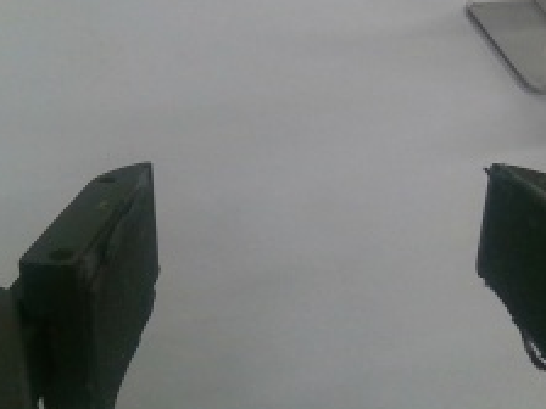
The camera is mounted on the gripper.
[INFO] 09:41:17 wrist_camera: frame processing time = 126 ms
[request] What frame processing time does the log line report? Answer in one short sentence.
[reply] The frame processing time is 126 ms.
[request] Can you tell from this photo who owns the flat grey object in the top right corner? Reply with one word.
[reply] No
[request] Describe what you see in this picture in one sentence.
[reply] Two dark gripper fingers are spread apart over a plain pale surface, with part of a flat grey object with a rounded corner at the top right.
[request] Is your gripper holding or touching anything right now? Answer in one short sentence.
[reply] No, there's nothing between my gripper's fingers.
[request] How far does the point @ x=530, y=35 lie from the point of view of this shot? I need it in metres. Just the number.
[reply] 0.238
